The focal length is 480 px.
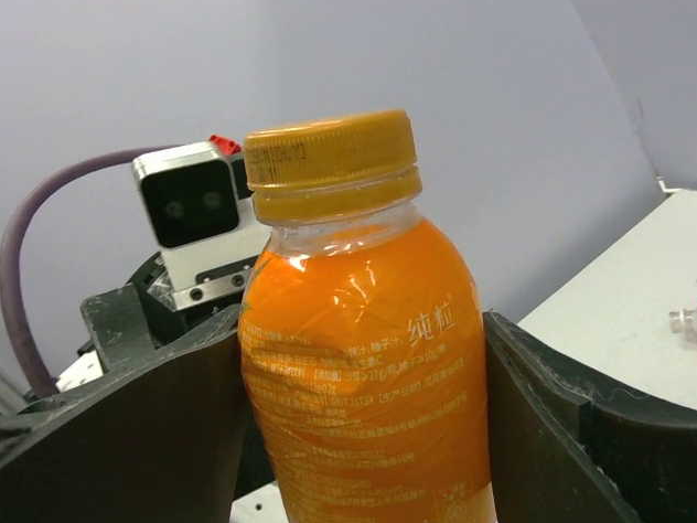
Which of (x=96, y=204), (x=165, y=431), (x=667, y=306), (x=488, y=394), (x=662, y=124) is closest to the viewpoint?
(x=165, y=431)

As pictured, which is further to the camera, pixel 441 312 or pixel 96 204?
pixel 96 204

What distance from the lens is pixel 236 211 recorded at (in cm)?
23.6

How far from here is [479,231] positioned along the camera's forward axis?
0.80 metres

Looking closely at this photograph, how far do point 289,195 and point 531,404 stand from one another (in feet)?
0.20

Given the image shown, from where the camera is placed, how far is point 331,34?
692 millimetres

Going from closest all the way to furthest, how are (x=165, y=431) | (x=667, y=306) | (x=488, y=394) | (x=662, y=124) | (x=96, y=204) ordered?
(x=165, y=431) → (x=488, y=394) → (x=667, y=306) → (x=96, y=204) → (x=662, y=124)

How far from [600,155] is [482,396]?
33.68 inches

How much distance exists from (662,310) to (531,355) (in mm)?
647

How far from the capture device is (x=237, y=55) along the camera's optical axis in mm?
672

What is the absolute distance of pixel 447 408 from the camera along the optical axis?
0.336 feet

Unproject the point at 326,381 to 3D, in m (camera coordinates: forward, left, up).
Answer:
(0.099, 0.004, -0.024)

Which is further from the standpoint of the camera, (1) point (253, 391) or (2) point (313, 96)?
(2) point (313, 96)

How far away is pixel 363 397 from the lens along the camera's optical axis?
0.320 feet

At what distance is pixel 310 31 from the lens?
0.69m

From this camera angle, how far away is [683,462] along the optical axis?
0.142ft

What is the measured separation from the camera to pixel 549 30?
75.5 cm

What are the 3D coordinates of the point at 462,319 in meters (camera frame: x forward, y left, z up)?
(0.105, -0.025, -0.013)

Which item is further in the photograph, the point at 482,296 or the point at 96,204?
the point at 482,296

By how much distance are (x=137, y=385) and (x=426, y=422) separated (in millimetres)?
57

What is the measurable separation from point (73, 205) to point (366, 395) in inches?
27.00

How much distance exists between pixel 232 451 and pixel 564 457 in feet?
0.20

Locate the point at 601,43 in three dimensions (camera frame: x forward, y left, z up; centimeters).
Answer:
(76.1, -41.8, 36.0)
